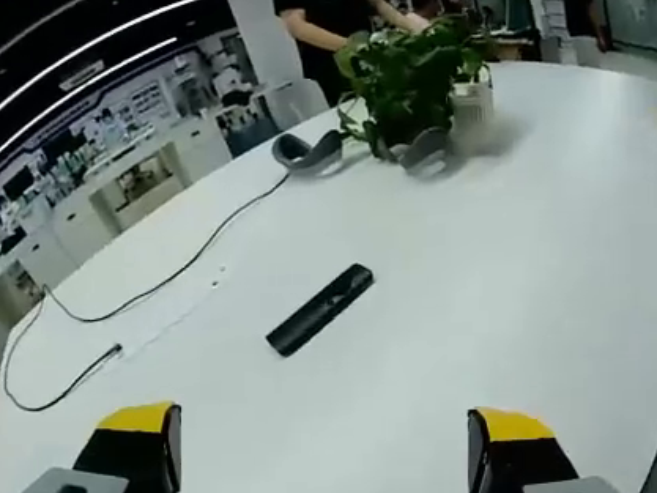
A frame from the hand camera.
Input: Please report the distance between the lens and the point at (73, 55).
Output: 290.4 centimetres, roughly.
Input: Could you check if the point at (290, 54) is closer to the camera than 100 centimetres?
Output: no
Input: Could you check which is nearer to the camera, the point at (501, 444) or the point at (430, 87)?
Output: It's the point at (501, 444).
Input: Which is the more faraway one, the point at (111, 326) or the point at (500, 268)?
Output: It would be the point at (111, 326).
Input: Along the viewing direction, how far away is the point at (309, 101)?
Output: 300.8 centimetres from the camera.
